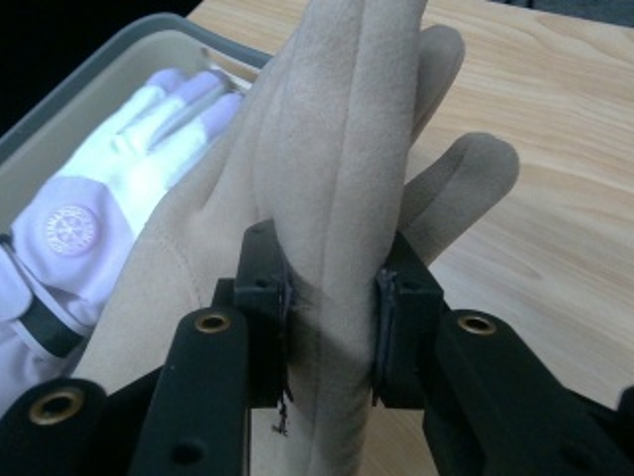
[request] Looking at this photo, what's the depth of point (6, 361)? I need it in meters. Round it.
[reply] roughly 0.21 m
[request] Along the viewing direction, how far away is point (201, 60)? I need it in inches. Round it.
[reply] roughly 13 in
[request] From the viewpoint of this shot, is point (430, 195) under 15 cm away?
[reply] yes
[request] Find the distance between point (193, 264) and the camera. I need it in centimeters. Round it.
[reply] roughly 10 cm
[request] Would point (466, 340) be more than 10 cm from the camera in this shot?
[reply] no
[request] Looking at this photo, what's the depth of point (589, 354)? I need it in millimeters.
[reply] roughly 221 mm
